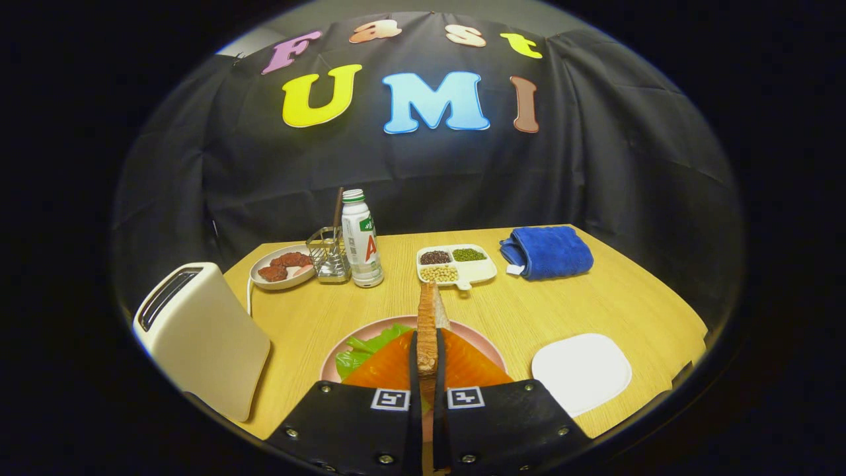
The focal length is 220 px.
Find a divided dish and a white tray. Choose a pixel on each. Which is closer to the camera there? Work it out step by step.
Divided dish: pixel (457, 266), depth ≈ 44.8 cm
White tray: pixel (581, 371), depth ≈ 17.8 cm
Compare the depths: 17.8 < 44.8
Closer to the camera: white tray
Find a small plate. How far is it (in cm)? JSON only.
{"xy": [275, 285], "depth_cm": 36.7}
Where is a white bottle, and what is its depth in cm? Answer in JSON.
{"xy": [361, 241], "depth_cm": 36.8}
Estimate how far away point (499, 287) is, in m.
0.40
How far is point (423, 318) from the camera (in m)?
0.14
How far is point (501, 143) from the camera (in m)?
0.68
